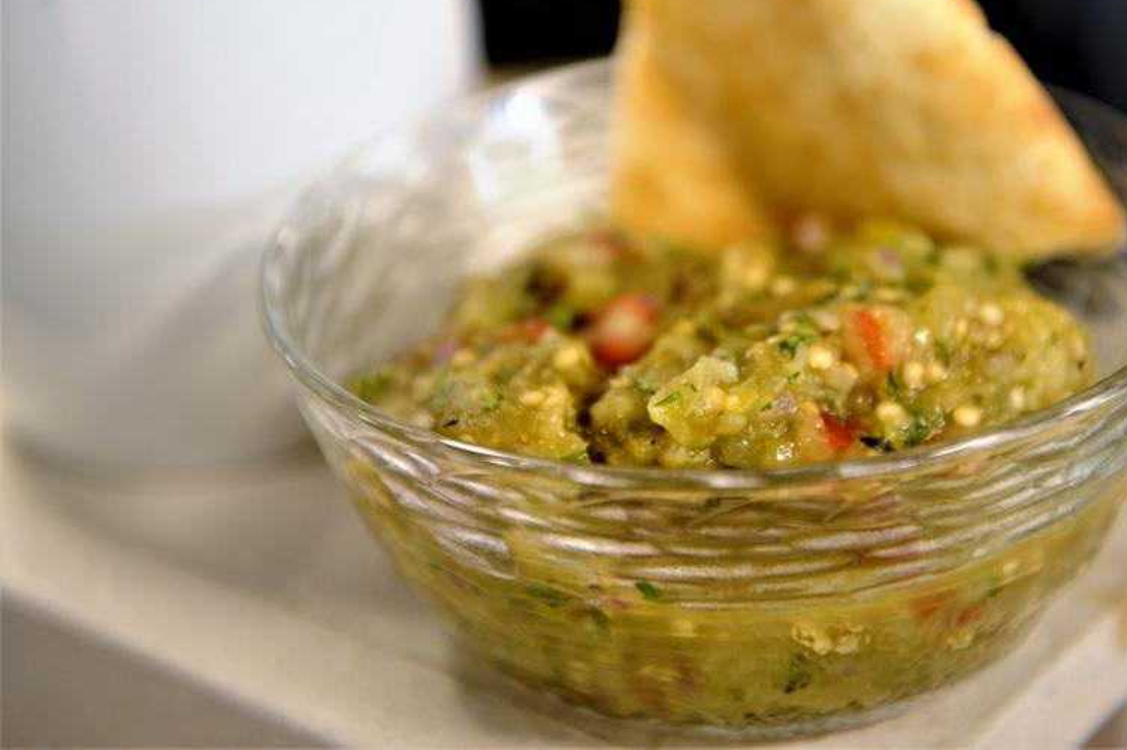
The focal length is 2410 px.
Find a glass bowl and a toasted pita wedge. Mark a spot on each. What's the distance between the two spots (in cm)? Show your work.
Glass bowl: at (712, 540), depth: about 26.0 cm
Toasted pita wedge: at (816, 54), depth: about 34.0 cm
Gap across the image: about 6.0 cm
Depth gap = 34.0 - 26.0 = 8.0 cm
Total distance = sqrt(gap across the image^2 + depth gap^2) = sqrt(6.0^2 + 8.0^2) = 10.0 cm
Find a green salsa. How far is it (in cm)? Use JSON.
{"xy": [736, 405], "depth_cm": 27.0}
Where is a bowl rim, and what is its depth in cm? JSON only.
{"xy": [752, 475], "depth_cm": 25.1}
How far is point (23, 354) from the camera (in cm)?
33.4
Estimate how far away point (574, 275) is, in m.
0.327
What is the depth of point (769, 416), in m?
0.271
